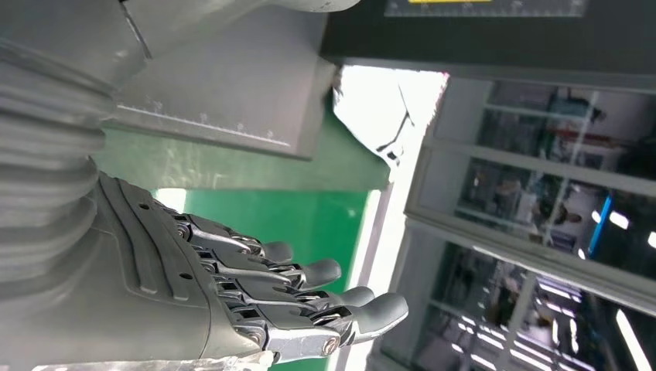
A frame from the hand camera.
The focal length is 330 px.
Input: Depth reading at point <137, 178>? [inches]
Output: Roughly 13.7 inches from the viewpoint.
